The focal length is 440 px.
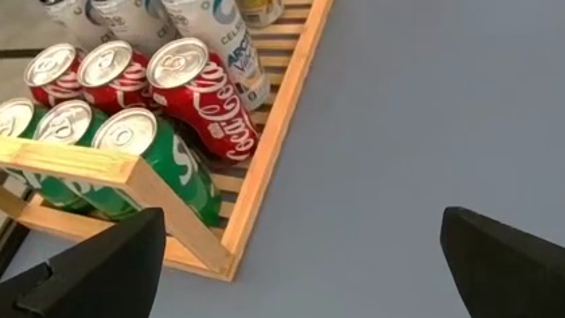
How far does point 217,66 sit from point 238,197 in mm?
111

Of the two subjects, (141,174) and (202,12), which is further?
(202,12)

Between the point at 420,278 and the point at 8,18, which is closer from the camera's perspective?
the point at 420,278

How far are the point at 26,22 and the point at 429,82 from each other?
114.99 inches

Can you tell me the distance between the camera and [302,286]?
340mm

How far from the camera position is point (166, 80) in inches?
12.74

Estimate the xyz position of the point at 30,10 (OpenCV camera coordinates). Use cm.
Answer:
(-163.3, -96.2, 271.2)

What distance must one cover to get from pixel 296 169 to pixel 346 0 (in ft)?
0.79

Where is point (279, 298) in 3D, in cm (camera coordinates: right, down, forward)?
(-0.3, 10.7, 33.9)

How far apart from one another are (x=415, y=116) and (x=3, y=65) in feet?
8.86

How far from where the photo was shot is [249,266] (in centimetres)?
35.9

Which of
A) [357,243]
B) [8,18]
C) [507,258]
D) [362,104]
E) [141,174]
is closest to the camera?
[507,258]

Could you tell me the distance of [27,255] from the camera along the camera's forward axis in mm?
405

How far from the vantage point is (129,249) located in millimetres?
84

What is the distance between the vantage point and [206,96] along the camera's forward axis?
329 millimetres

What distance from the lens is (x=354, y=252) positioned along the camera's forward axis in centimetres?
34.6

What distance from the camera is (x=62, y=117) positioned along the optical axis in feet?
1.06

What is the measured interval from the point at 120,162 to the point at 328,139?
22.8 cm

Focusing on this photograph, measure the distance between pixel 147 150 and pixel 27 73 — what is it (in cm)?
17.5

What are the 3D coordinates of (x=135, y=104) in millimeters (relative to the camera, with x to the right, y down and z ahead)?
(-121, -45, 351)

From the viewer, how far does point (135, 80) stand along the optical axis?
34.6 cm

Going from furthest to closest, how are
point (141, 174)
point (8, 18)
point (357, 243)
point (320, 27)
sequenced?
point (8, 18) → point (320, 27) → point (357, 243) → point (141, 174)

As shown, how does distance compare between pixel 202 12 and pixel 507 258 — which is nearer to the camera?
pixel 507 258
